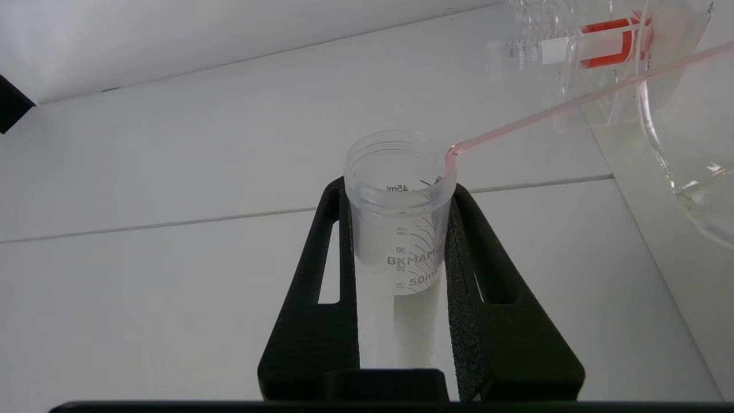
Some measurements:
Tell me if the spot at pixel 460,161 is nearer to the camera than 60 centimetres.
Yes
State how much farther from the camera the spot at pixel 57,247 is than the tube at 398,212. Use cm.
38.0 centimetres
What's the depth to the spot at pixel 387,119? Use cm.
50.2 centimetres
